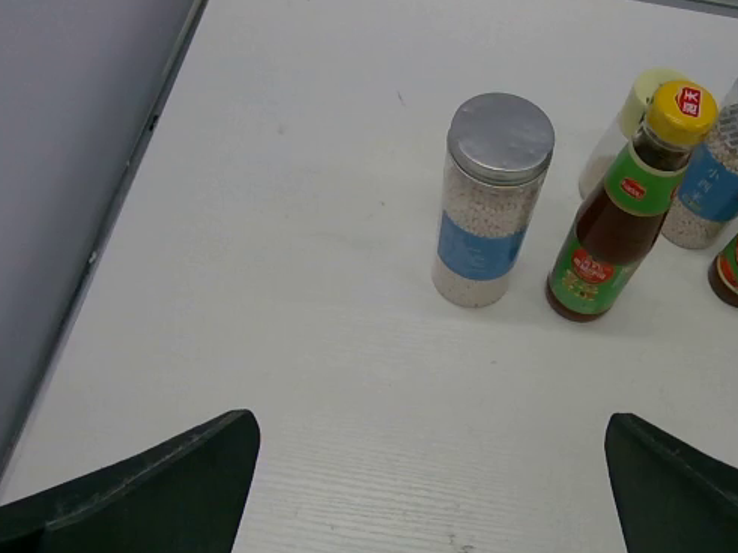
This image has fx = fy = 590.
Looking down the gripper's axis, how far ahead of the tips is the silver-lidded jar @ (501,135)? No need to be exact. 0.20 meters
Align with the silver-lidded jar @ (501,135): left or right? right
